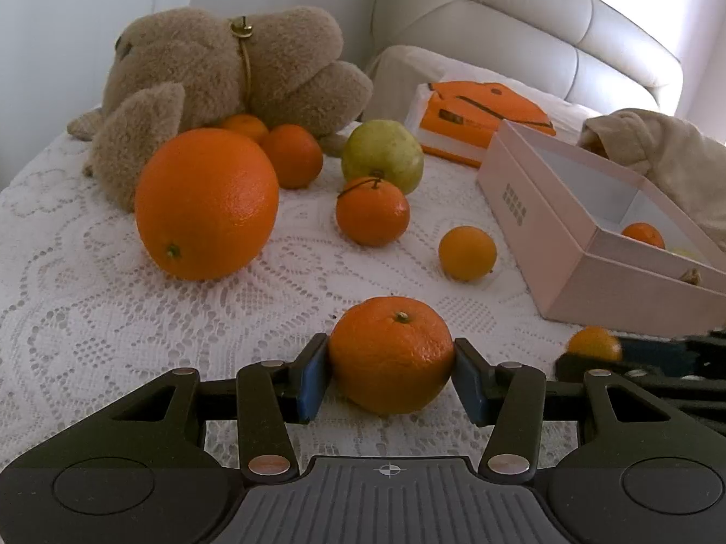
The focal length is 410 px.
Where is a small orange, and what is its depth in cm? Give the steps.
Location: (467, 251)
Edge pixels: (438, 254), (498, 254)
Size in the image = 498 - 438 = 60 px
Actual size ≈ 3.7 cm
Distance from the camera = focal length · actual size / size in the image = 410 · 3.7 / 60 = 25.3 cm
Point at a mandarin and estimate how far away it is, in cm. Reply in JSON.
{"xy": [391, 353], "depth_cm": 12.5}
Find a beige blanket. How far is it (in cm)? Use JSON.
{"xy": [712, 184], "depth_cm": 34.2}
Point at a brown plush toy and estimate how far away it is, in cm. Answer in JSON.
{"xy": [224, 71], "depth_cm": 24.7}
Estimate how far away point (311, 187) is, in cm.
28.2
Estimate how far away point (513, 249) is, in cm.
28.3
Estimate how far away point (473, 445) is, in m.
0.14
